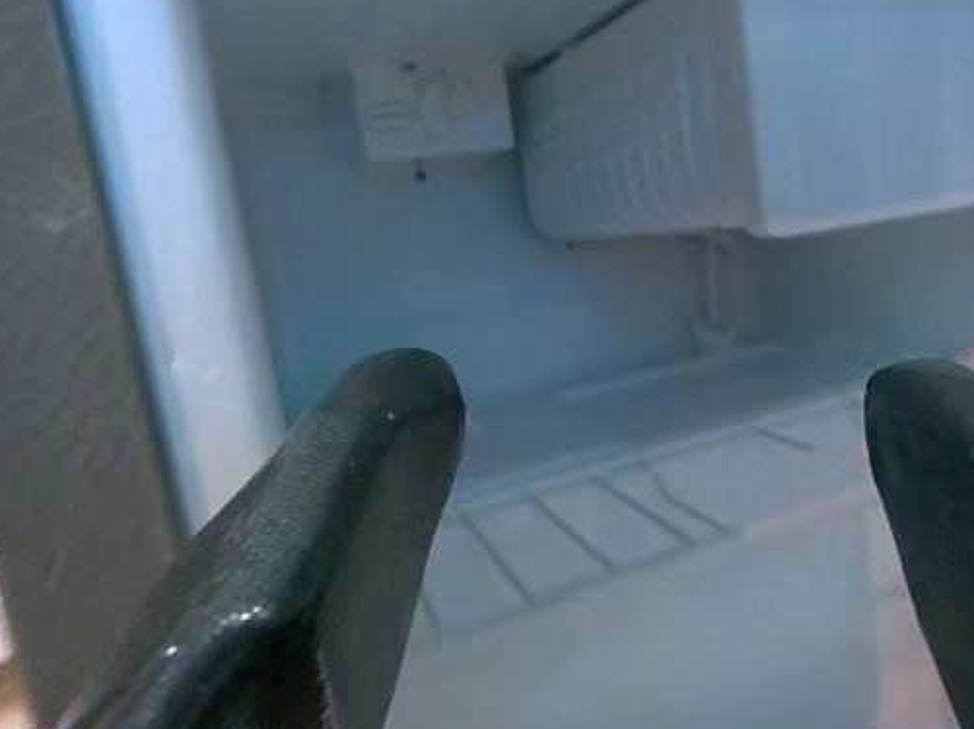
| the thermostat dial width across | 0.032 m. |
| estimated 3D distance, the white freezer box to the thermostat dial | 0.224 m. |
| camera range to the thermostat dial | 0.425 m. |
| estimated depth of the white freezer box | 0.288 m. |
